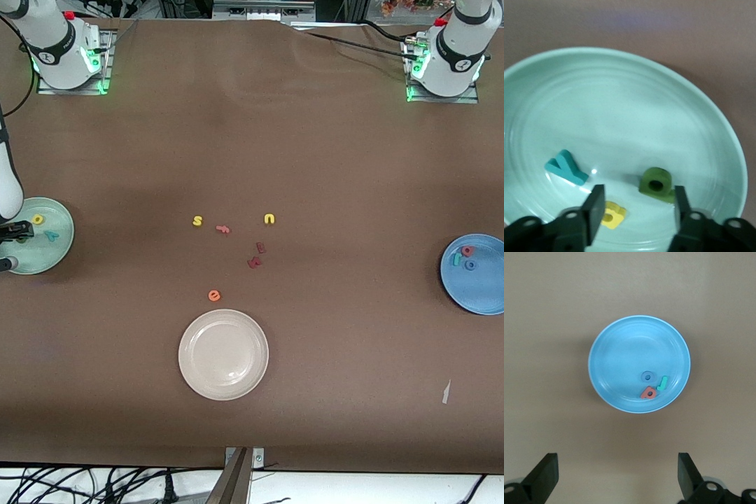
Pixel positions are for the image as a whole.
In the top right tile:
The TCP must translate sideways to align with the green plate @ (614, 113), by 1.8cm to the left.
